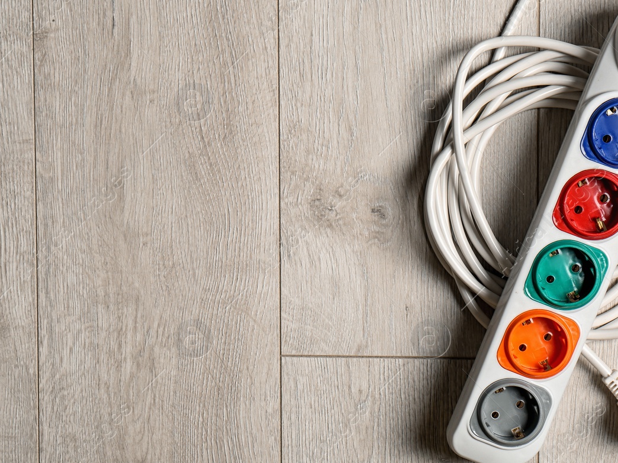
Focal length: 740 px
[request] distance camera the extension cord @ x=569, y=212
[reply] 45.2 centimetres
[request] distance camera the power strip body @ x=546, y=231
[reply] 45.2 centimetres
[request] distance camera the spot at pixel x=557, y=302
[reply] 45.5 centimetres
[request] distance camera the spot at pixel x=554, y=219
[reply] 45.3 centimetres
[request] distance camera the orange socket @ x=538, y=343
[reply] 46.2 centimetres
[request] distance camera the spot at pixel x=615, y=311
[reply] 48.0 centimetres
